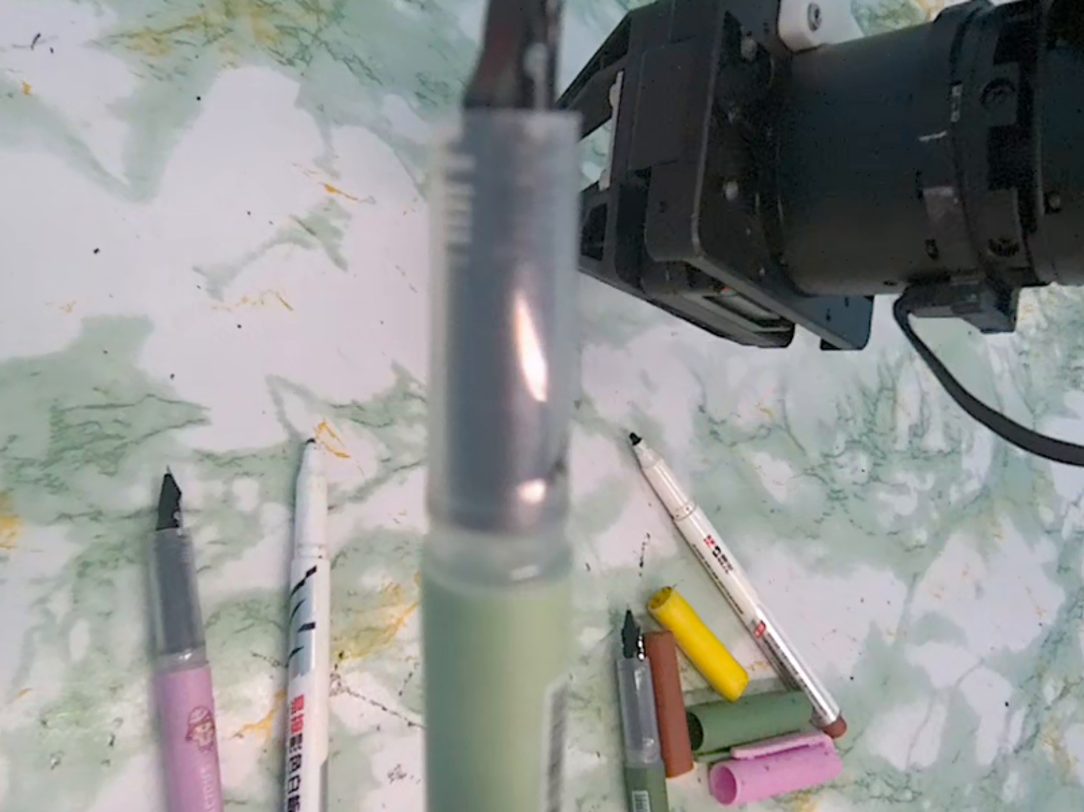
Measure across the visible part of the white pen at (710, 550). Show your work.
Physical size ~ 13.0 cm
Opposite edges: (630, 437), (842, 734)
Size in the image = sqrt((842 - 630)**2 + (734 - 437)**2) = 365 px
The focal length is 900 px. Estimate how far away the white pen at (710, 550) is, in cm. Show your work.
Depth = focal length * physical size / size in the image = 900 * 13.0 / 365 = 32.1 cm
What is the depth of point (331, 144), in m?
0.27
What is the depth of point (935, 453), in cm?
42.1
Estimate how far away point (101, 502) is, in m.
0.21
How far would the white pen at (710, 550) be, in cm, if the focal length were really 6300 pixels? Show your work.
Depth = focal length * physical size / size in the image = 6300 * 13.0 / 365 = 224.4 cm
